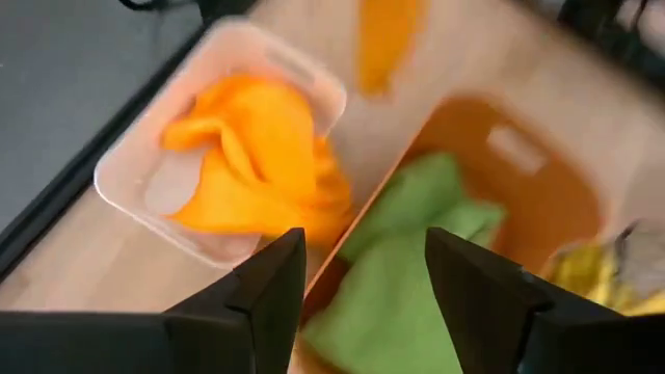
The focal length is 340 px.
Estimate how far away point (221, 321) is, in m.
0.05
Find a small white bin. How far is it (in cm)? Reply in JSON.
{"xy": [147, 176], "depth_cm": 29.3}
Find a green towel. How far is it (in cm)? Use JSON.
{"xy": [377, 332], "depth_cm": 28.7}
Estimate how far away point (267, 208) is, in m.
0.28
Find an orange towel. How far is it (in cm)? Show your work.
Location: (273, 186)
Opposite edges: (162, 146), (338, 167)
Size in pixels = sqrt((338 - 162)^2 + (167 - 146)^2) = 177 px
Physical size: about 15.9 cm
Depth = focal length * physical size / size in pixels = 340 * 15.9 / 177 = 30.5 cm
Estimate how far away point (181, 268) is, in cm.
33.1
